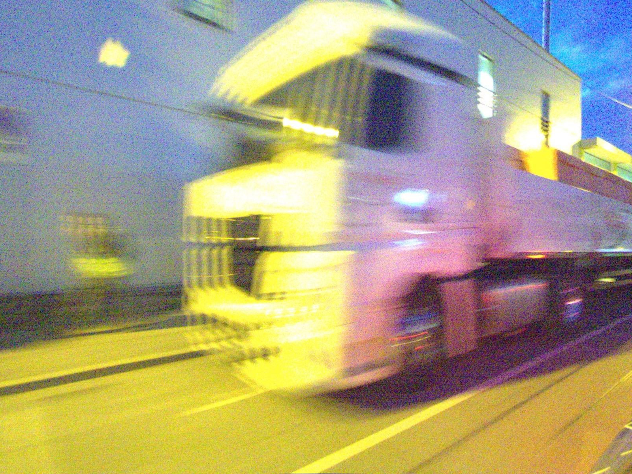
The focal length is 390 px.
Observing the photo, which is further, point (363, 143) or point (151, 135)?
point (151, 135)

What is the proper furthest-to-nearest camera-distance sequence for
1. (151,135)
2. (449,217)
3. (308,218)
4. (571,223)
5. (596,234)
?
1. (151,135)
2. (596,234)
3. (571,223)
4. (449,217)
5. (308,218)

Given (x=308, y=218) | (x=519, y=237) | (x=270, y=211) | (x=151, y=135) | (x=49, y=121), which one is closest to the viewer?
(x=308, y=218)

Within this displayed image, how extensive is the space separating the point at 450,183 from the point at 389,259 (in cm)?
117

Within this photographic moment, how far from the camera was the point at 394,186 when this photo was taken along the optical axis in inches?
140

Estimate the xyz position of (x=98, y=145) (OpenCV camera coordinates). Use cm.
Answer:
(-429, -175, 783)

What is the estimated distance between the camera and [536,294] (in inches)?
212

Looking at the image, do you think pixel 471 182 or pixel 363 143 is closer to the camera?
pixel 363 143

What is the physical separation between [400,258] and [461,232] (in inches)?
39.9

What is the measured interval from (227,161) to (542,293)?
4.61m

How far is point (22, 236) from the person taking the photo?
23.4 feet

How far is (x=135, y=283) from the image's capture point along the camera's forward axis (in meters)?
8.34

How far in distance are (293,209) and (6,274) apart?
657cm

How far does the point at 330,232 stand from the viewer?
10.6 feet

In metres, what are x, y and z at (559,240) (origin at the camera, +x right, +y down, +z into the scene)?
(3.55, 0.05, 5.64)

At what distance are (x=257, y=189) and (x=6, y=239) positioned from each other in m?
5.95

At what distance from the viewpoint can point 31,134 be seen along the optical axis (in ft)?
23.5

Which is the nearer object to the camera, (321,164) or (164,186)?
(321,164)

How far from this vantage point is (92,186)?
7801mm

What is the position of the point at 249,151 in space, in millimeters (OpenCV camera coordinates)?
(-657, -826, 3919)

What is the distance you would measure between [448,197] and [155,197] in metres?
6.63

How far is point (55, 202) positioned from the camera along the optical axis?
7436mm

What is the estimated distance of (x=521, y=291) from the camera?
515 cm
